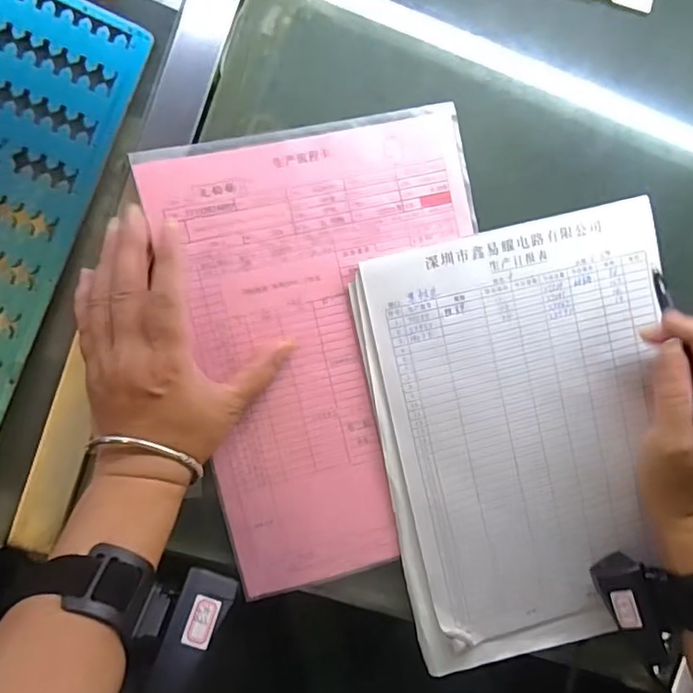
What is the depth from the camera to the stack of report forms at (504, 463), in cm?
40.2
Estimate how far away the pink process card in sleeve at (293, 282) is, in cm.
38.6
